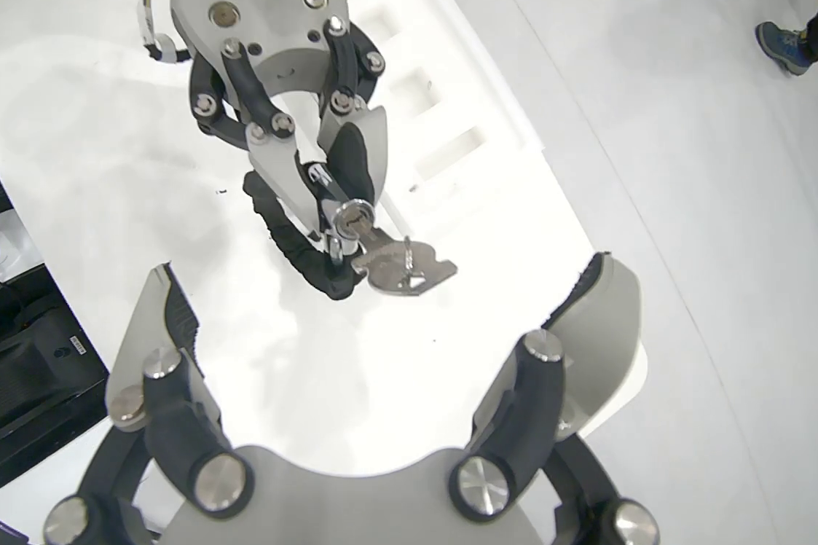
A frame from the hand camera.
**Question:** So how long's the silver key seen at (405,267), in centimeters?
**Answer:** About 3.0 cm.

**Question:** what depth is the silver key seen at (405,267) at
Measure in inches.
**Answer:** The silver key seen at (405,267) sits about 4.5 in away.

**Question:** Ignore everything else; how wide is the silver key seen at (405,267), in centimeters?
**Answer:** Roughly 1.9 cm.

